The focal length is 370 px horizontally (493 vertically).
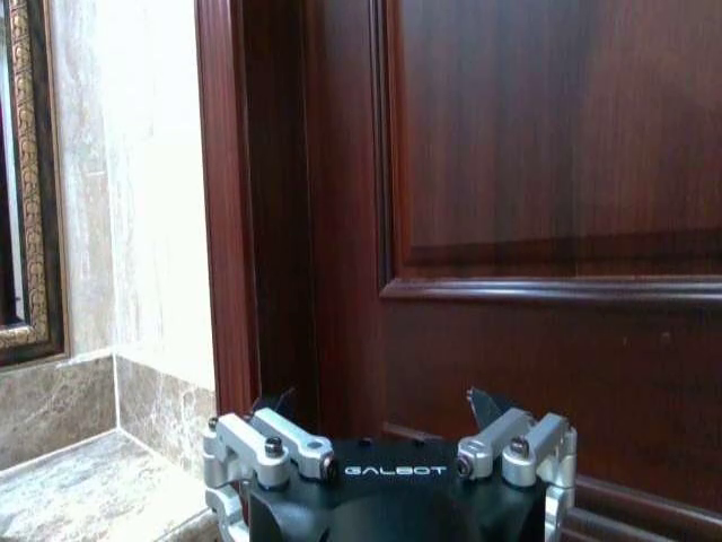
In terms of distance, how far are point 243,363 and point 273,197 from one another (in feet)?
0.536

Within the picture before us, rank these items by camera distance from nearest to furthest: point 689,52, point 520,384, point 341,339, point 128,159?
point 689,52
point 520,384
point 341,339
point 128,159

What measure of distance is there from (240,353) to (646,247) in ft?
1.411

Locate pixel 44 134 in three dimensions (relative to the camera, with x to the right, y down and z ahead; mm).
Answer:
(-552, -185, 627)

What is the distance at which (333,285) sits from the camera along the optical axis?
50.5 cm

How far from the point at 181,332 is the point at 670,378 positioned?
2.008ft

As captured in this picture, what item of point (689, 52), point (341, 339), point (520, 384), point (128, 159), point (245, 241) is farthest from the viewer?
point (128, 159)

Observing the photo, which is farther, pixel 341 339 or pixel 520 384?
pixel 341 339

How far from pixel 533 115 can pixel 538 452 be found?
0.960 ft

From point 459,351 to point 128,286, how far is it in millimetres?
633

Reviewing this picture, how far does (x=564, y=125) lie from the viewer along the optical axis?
0.333m

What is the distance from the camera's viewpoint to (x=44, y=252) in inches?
24.55

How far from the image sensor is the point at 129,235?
2.255 ft

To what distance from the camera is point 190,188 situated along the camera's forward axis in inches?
21.85

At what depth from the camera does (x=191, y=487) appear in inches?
20.83

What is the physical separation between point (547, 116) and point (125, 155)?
71.8cm

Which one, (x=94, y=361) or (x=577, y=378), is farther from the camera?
(x=94, y=361)

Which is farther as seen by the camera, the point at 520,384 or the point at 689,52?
the point at 520,384

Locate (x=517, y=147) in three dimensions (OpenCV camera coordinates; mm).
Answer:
(150, -97, 359)

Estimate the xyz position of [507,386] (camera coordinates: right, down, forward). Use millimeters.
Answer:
(146, 83, 374)

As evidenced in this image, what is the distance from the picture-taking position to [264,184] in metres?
0.466

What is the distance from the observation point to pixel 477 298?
1.270 feet

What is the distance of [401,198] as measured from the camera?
0.440m
